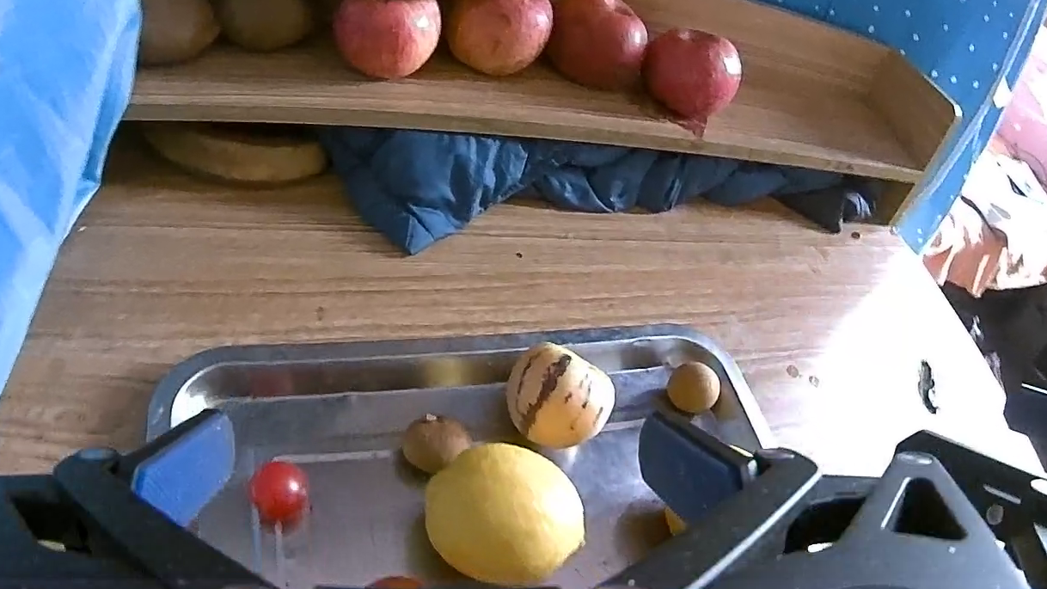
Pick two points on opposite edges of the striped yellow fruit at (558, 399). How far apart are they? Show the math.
Physical size ≈ 5.0 cm
Edges: (509, 375), (605, 423)
Size in the image = √((605 − 509)² + (423 − 375)²) = 107 px
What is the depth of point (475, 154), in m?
0.378
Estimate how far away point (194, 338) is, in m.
0.306
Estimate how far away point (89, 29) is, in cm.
26.3
